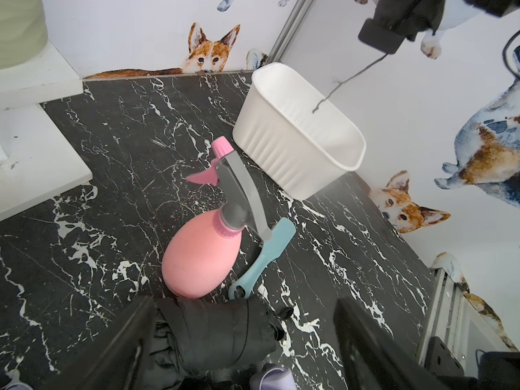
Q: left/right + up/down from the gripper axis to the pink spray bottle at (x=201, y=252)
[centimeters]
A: Left by 4.5 cm; down by 7.9 cm.
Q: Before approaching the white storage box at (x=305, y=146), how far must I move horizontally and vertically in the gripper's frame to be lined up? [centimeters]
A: Right by 9.9 cm; down by 4.1 cm.
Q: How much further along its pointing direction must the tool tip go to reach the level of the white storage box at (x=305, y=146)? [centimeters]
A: Approximately 30.4 cm.
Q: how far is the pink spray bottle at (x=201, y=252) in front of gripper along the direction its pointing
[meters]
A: Approximately 0.113 m.
